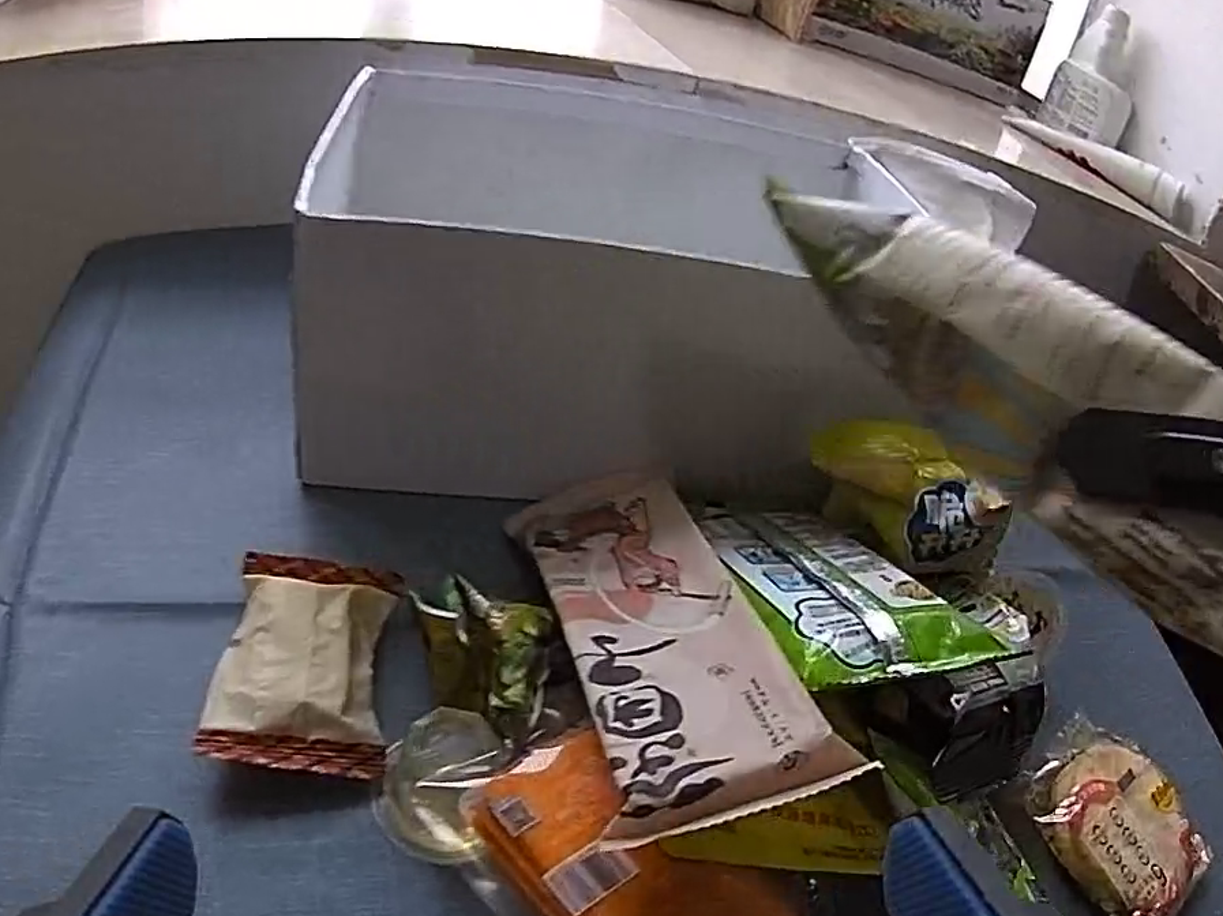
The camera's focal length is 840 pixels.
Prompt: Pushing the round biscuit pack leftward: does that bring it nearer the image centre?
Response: yes

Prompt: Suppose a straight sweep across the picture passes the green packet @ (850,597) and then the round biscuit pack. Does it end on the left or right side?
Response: right

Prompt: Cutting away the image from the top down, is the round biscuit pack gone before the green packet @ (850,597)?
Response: no

